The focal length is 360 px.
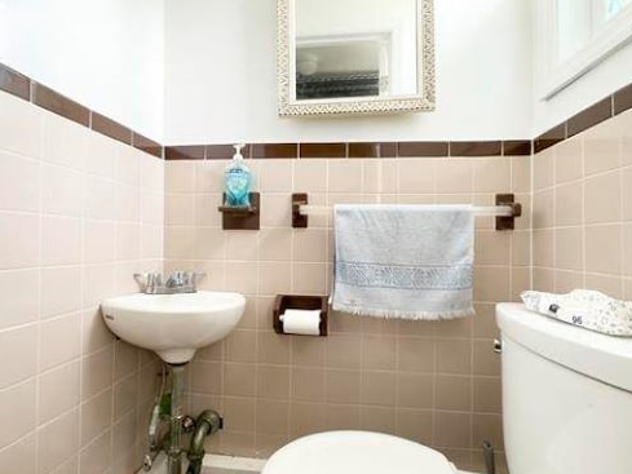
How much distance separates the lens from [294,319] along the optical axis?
1.12 m

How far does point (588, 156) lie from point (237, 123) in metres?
1.05

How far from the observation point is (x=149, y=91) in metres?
1.23

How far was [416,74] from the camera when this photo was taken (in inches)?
47.5

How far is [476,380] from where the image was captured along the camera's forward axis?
45.5 inches

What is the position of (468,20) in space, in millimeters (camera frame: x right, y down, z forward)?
(500, -709, 1232)

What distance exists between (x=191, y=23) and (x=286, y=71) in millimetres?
415

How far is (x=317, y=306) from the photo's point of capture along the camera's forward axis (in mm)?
1209

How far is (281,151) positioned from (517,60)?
32.7 inches

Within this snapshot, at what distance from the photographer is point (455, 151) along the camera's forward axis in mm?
1210

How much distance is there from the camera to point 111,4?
3.48 ft

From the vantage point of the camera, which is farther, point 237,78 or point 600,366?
point 237,78

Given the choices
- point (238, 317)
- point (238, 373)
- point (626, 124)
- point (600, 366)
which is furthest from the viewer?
point (238, 373)

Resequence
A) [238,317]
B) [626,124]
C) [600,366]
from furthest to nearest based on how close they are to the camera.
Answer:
[238,317]
[626,124]
[600,366]

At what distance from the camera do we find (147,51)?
1.23 m

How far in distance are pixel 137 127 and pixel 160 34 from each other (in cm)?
40

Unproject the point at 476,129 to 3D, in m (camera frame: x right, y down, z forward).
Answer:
(0.53, -0.35, 1.22)

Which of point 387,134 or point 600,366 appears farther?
point 387,134

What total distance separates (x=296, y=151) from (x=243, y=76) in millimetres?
338

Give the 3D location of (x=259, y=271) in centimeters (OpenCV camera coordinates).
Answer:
(-20, 13, 124)

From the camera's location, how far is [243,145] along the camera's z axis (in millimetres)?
1273

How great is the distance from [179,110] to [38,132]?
1.92 ft
